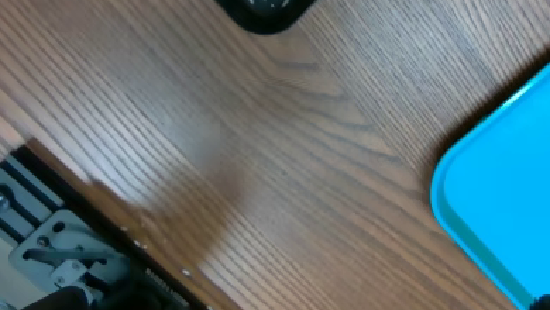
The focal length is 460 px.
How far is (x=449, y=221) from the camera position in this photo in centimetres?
34.7

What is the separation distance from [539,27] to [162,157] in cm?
28.9

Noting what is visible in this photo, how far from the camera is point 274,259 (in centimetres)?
38.0

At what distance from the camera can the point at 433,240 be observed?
1.199 feet

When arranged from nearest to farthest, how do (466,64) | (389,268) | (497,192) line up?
(466,64) → (497,192) → (389,268)

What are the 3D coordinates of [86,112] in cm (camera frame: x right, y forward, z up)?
(-13.7, 34.6, 3.2)

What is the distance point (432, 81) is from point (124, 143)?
0.232 meters

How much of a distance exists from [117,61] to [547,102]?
312 mm

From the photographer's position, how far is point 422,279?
0.379 m

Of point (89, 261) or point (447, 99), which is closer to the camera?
point (447, 99)

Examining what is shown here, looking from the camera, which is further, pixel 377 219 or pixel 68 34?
pixel 377 219

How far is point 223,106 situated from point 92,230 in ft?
0.435

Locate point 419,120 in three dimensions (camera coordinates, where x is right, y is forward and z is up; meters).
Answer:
(0.108, 0.333, 0.026)

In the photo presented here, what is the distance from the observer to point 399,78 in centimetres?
32.3

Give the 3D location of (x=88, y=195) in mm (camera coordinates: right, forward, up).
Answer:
(-145, 369, -31)

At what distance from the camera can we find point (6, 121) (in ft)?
1.156

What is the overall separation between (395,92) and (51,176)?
0.265 meters

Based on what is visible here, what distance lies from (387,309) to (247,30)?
0.259 m

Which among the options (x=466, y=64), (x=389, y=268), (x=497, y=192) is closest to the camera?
(x=466, y=64)

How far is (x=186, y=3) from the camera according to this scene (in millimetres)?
315

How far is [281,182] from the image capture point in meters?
0.356

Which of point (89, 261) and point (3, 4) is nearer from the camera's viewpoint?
point (3, 4)

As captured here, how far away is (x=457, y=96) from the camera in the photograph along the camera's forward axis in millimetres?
325
